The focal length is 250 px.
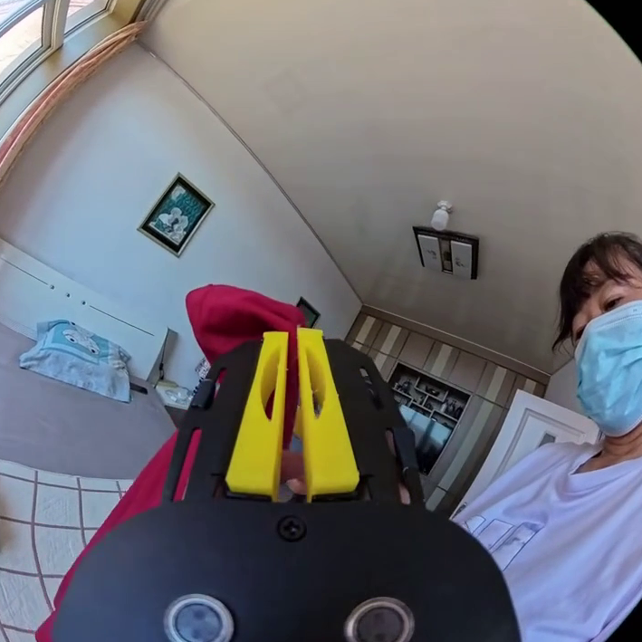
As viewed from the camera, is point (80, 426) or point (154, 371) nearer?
point (80, 426)

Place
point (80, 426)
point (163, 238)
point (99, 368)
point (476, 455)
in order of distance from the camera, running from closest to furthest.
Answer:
point (80, 426)
point (99, 368)
point (163, 238)
point (476, 455)

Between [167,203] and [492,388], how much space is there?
245.67 inches

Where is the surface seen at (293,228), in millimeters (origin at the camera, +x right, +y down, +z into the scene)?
(-413, -1507, 3992)

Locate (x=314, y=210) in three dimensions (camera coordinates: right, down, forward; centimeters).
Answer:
(-6.1, -169.0, 371.7)

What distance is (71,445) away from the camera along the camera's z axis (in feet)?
2.76

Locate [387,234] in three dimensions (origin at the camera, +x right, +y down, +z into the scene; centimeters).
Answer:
(95.4, -120.5, 346.3)

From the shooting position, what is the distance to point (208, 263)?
117.79 inches

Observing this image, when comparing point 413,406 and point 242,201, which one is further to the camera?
point 413,406

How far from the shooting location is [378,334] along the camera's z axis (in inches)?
236.20

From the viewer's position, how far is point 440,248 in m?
3.06

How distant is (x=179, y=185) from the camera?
2.39 metres

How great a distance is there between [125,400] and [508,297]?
4.71 meters

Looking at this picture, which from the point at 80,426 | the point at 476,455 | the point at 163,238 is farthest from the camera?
the point at 476,455

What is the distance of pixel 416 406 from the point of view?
17.040 ft

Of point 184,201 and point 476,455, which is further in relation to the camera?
point 476,455

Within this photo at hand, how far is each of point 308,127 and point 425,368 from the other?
488.7cm

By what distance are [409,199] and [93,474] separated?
3587 millimetres

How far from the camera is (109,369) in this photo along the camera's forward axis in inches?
68.40

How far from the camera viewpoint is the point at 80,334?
5.525 feet

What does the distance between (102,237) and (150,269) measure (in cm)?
66.0

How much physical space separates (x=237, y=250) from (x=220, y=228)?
402mm

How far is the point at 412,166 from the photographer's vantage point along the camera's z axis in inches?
87.69
